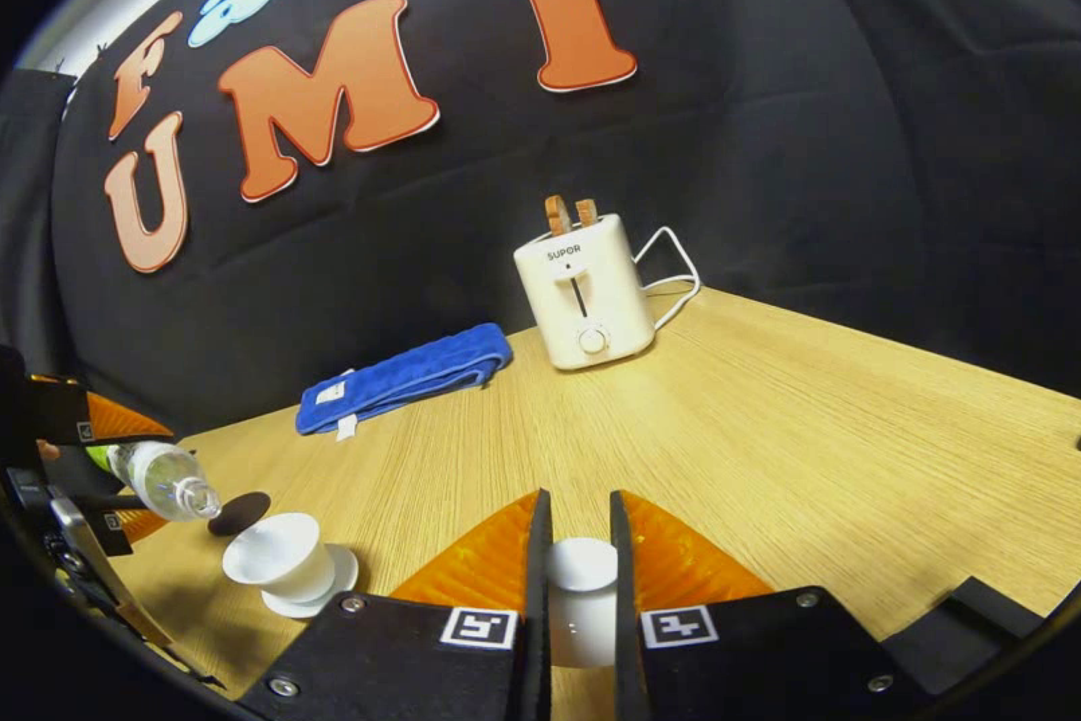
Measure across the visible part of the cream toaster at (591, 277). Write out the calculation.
Real span ≈ 12.2 cm
Edge pixels: (527, 300), (632, 263)
Span in pixels = √((632 − 527)² + (300 − 263)²) = 111 px
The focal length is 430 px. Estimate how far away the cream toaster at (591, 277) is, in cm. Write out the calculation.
Depth = focal length × real span / span in pixels = 430 × 12.2 / 111 = 47.3 cm
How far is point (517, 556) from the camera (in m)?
0.096
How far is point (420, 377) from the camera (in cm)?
55.3
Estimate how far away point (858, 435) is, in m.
0.199
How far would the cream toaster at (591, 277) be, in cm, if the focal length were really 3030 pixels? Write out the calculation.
Depth = focal length × real span / span in pixels = 3030 × 12.2 / 111 = 333.0 cm
